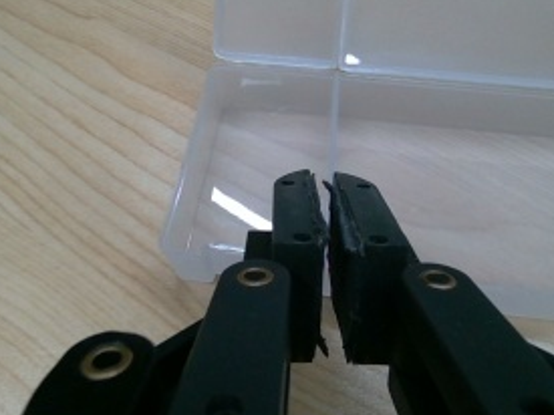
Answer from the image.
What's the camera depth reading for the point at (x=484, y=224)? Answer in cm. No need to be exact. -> 14
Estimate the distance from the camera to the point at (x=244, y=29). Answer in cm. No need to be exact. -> 17
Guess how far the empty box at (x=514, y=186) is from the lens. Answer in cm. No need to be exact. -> 14
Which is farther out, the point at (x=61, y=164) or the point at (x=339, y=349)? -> point at (x=61, y=164)
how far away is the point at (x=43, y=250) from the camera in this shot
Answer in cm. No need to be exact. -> 13
